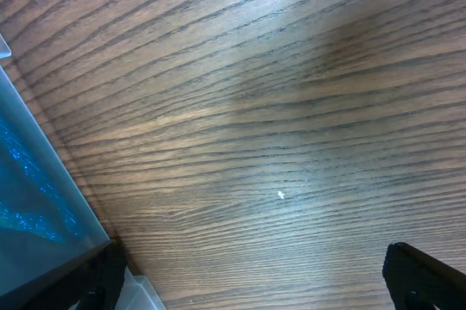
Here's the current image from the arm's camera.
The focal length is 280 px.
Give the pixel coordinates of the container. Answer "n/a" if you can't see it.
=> x=24, y=173
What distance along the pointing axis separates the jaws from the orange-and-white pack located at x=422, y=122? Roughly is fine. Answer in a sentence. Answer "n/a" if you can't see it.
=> n/a
